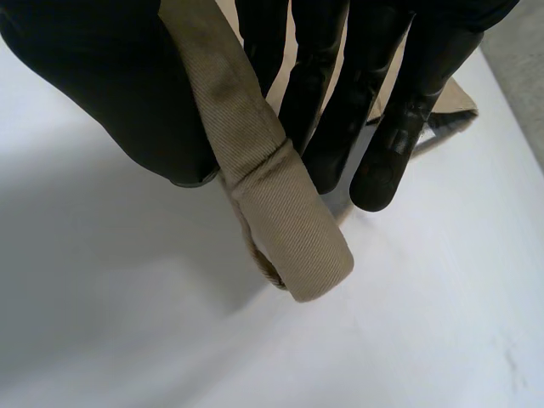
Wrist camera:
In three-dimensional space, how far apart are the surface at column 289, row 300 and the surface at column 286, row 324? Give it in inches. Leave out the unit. 0.5
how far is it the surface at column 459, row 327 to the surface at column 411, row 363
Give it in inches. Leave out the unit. 2.8
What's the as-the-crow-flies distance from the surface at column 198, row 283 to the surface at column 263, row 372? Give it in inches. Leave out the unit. 2.2
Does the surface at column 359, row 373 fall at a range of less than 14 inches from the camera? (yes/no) Yes.
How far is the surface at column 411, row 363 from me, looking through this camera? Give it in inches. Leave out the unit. 8.9
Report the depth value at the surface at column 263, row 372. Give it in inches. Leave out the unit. 6.5
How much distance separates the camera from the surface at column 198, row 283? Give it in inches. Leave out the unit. 6.3
